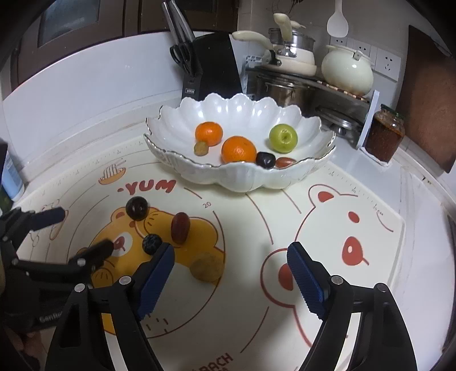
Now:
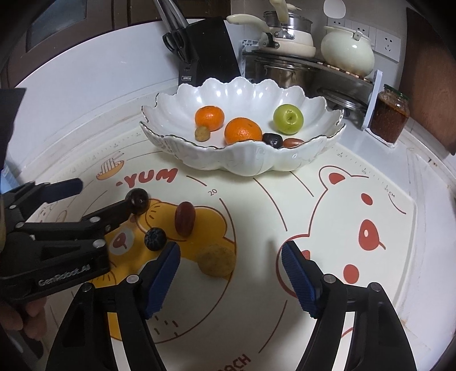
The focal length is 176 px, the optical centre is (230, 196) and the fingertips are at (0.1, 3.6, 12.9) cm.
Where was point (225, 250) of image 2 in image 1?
[215, 258]
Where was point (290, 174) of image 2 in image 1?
[280, 191]
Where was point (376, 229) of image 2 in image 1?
[361, 245]
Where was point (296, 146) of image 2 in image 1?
[286, 167]
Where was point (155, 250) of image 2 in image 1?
[151, 254]
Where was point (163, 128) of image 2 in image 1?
[165, 141]
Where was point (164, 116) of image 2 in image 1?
[166, 128]
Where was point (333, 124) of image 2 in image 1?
[325, 145]
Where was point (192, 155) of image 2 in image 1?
[190, 170]
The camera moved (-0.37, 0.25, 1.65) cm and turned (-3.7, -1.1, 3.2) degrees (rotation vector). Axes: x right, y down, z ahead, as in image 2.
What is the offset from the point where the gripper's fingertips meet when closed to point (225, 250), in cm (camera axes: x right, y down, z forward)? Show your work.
Match in image 1: (215, 258)
Lens distortion: small
Corrected for the turn = (215, 258) rotated by (3.7, 1.1, -3.2) degrees = (222, 246)
Disparity in y = 246 − 250 = -4 px, too small to triangulate
Estimated depth ≈ 12.6 cm
Right of the camera = (x − centre x) × depth ÷ focal length = (225 − 230) × 12.6 ÷ 176 = -0.4 cm
Down from the camera = (y − centre y) × depth ÷ focal length = (250 − 196) × 12.6 ÷ 176 = 3.9 cm
From the fingertips = (right, down, depth) − fingertips = (-0.4, 3.9, 12.6) − (0.1, 3.6, 12.9) = (-0.5, 0.3, -0.3) cm
Would closing now pinch that exact spot? yes
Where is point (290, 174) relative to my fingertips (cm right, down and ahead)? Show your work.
Match in image 1: (280, 191)
Lens distortion: small
Corrected for the turn = (280, 191) rotated by (3.7, 1.1, -3.2) degrees = (283, 177)
Disparity in x = 283 − 290 = -7 px, too small to triangulate
Estimated depth ≈ 21.1 cm
Right of the camera ≈ 7.5 cm
Down from the camera ≈ -2.7 cm
From the fingertips = (right, down, depth) − fingertips = (7.5, -2.7, 21.1) − (0.1, 3.6, 12.9) = (7.4, -6.3, 8.2) cm
Would closing now pinch that exact spot? no
